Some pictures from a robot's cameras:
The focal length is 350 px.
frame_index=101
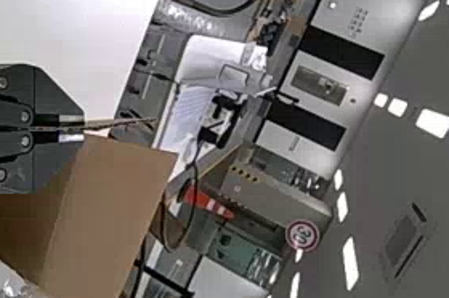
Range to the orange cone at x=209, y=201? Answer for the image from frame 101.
Around 16.2 feet.

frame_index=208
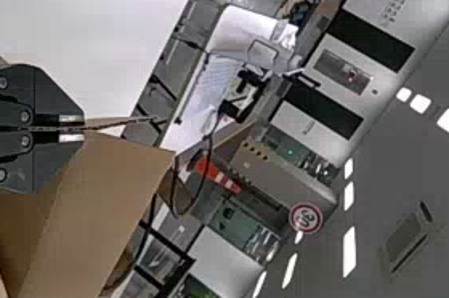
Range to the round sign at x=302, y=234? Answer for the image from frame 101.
Around 15.9 feet.

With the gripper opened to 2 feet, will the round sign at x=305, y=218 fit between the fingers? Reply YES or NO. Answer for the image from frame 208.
YES.

